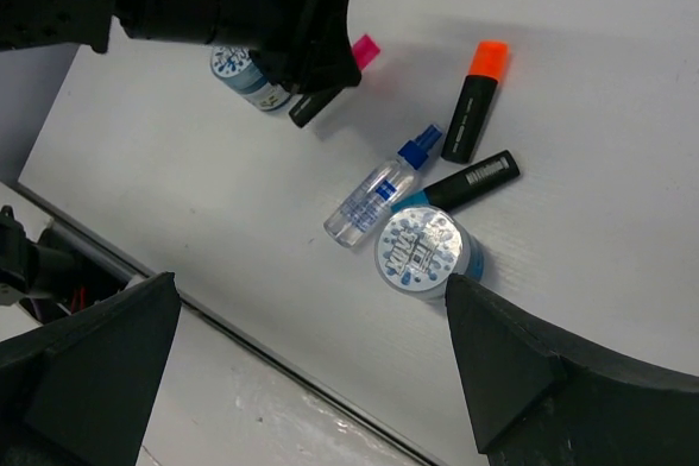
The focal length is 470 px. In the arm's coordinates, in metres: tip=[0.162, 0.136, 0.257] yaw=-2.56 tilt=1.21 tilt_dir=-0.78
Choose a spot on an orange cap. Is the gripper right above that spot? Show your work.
Orange cap: at (489, 63)
Going straight down, the gripper lands at: (479, 329)
Error right in the image ~ 0.029 m
Error up in the image ~ 0.212 m
Image right, in the arm's axes = (cos(yaw), sin(yaw)) = (cos(-2.56), sin(-2.56)) = (-0.836, -0.549)
Image up, in the arm's axes = (-sin(yaw), cos(yaw)) = (0.549, -0.836)
Move = error right * image right + error up * image up = 0.029 * (-0.836, -0.549) + 0.212 * (0.549, -0.836) = (0.092, -0.193) m
New position = tip + move = (0.162, 0.136) + (0.092, -0.193) = (0.254, -0.057) m
Distance to move = sqrt(0.092**2 + (-0.193)**2) = 0.214 m
Lined up (within 0.02 m)? 0.214 >= 0.02, so no
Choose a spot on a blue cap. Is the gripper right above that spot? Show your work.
Blue cap: at (415, 150)
Going straight down, the gripper lands at: (479, 329)
Error right in the image ~ -0.035 m
Error up in the image ~ 0.145 m
Image right, in the arm's axes = (cos(yaw), sin(yaw)) = (cos(-2.56), sin(-2.56)) = (-0.836, -0.549)
Image up, in the arm's axes = (-sin(yaw), cos(yaw)) = (0.549, -0.836)
Move = error right * image right + error up * image up = -0.035 * (-0.836, -0.549) + 0.145 * (0.549, -0.836) = (0.109, -0.102) m
New position = tip + move = (0.162, 0.136) + (0.109, -0.102) = (0.271, 0.034) m
Distance to move = sqrt(0.109**2 + (-0.102)**2) = 0.149 m
Lined up (within 0.02 m)? 0.149 >= 0.02, so no
